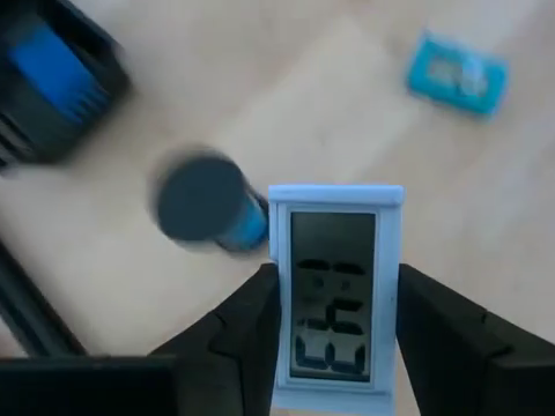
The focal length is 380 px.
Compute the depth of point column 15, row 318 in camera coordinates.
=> about 0.272 metres
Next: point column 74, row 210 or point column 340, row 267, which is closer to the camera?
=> point column 340, row 267
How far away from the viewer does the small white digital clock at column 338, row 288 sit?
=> about 0.099 metres
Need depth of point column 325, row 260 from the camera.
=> about 0.099 metres
